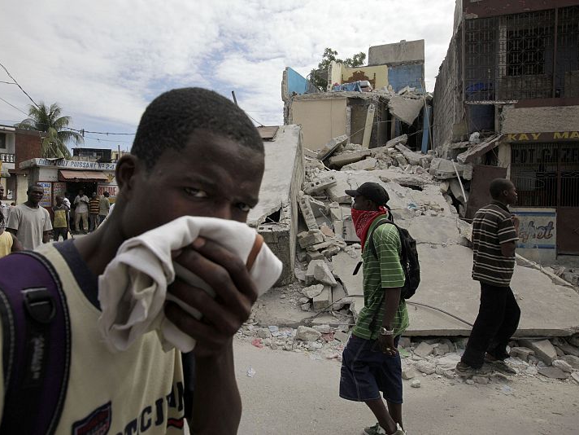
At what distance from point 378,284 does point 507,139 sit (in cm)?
842

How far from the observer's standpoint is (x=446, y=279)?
5.89 metres

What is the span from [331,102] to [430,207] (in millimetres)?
10145

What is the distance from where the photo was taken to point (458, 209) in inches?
409

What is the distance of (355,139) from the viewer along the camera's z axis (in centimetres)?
1787

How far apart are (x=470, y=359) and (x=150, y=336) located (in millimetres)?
3884

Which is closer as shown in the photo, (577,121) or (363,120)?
(577,121)

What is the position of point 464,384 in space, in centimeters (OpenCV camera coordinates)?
(171, 162, 399)

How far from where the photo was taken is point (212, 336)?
74 centimetres

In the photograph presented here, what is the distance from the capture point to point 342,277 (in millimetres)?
5986

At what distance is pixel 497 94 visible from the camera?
1055cm

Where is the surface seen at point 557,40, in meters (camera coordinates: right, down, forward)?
(7.06, -4.67, 10.87)

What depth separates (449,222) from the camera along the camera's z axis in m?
7.70

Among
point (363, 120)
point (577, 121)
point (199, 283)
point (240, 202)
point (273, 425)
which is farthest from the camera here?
point (363, 120)

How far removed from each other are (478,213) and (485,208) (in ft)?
0.38

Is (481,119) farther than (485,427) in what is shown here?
Yes

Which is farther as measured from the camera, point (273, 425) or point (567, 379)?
point (567, 379)

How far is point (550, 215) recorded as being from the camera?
376 inches

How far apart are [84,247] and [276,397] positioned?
10.3 feet

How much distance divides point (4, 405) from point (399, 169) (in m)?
12.2

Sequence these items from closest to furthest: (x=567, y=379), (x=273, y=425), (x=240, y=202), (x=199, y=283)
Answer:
1. (x=199, y=283)
2. (x=240, y=202)
3. (x=273, y=425)
4. (x=567, y=379)

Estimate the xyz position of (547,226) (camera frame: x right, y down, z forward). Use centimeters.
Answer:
(600, 20, 958)

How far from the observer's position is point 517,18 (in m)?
10.4
